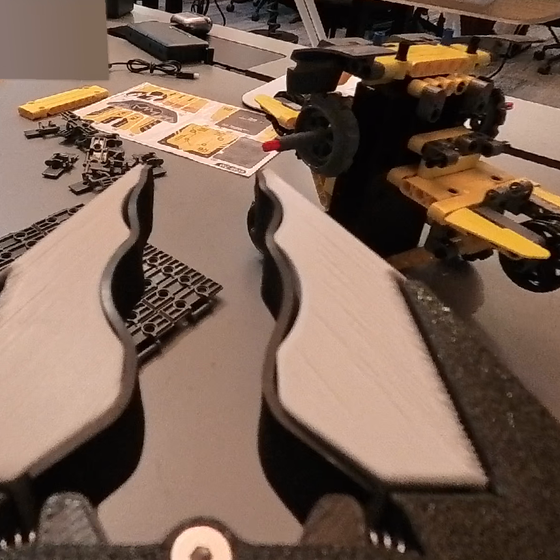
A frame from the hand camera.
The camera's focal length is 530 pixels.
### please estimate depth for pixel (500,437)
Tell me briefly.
7 centimetres, roughly.

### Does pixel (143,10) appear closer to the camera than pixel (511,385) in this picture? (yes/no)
no

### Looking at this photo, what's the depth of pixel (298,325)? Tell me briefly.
I'd say 9 centimetres.

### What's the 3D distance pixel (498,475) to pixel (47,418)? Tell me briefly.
Close to 6 centimetres.

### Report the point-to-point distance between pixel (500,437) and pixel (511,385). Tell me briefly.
Best guess: 1 centimetre.

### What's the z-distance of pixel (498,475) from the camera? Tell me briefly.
Depth: 7 centimetres.

